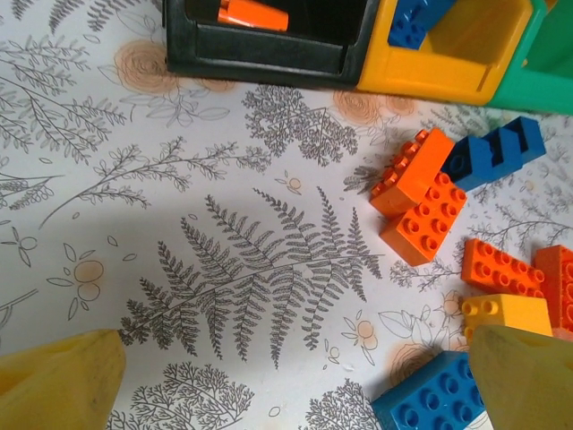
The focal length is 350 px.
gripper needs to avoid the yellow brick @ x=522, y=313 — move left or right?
left
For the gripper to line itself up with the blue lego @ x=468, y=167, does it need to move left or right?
right
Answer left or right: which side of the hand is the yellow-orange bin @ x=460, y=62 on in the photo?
right
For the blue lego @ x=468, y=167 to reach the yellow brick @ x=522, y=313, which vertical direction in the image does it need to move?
down
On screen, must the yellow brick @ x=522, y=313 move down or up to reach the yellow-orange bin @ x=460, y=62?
up
